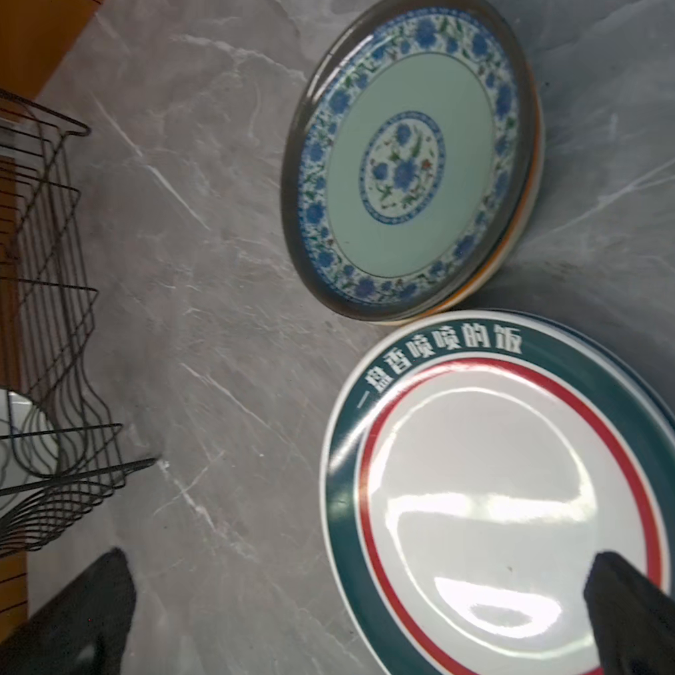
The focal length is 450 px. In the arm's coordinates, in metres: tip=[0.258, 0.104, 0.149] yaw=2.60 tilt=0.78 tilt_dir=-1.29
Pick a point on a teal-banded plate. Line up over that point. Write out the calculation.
Teal-banded plate: at (507, 460)
Spot straight below the gripper: (526, 452)
Gap right in the picture ≈ -0.009 m
Gap up in the picture ≈ -0.004 m
Picture right, in the arm's axes = (cos(yaw), sin(yaw)) = (cos(2.60), sin(2.60)) = (-0.857, 0.516)
Picture up, in the arm's axes = (-sin(yaw), cos(yaw)) = (-0.516, -0.857)
Move = gap right × picture right + gap up × picture up = -0.009 × (-0.857, 0.516) + (-0.004) × (-0.516, -0.857) = (0.010, -0.001) m
New position = tip + move = (0.258, 0.104) + (0.010, -0.001) = (0.268, 0.103) m
Distance to move = √(0.010² + (-0.001)²) = 0.010 m
Lined up already (within 0.02 m)? 0.010 < 0.02, so yes
